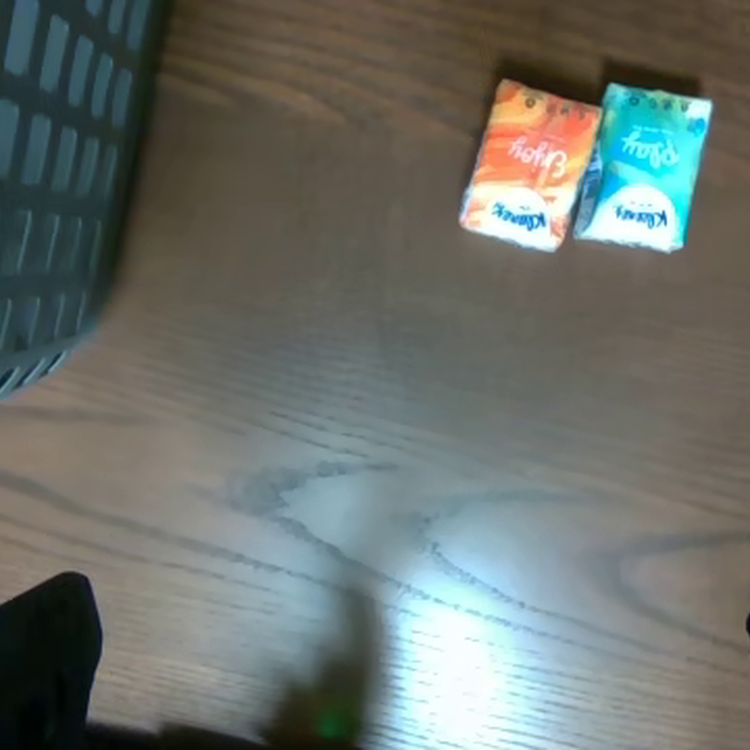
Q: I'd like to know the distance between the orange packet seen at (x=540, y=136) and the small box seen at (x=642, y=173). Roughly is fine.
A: 5 cm or so.
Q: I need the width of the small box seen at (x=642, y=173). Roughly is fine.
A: Roughly 5 cm.
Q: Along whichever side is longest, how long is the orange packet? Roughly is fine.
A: Somewhere around 7 cm.
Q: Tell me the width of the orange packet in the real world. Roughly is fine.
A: It measures about 5 cm.
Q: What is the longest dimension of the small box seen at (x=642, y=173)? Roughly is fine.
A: Looks like 7 cm.
